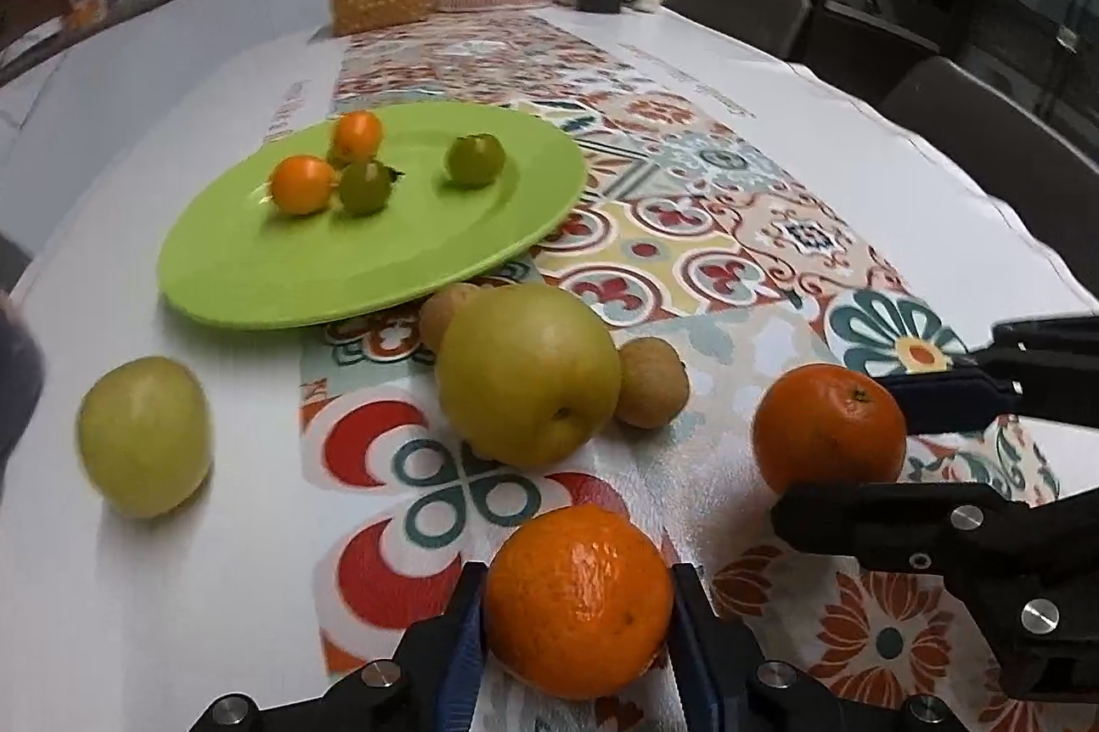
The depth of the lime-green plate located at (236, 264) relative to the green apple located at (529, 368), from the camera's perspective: farther.
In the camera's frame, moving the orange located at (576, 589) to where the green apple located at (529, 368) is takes 1.1 cm left, 4.5 cm up and 2.8 cm forward.
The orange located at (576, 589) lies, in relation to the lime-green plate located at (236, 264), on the right side of it in the image.
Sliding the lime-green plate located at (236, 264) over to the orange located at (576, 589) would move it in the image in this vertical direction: down.
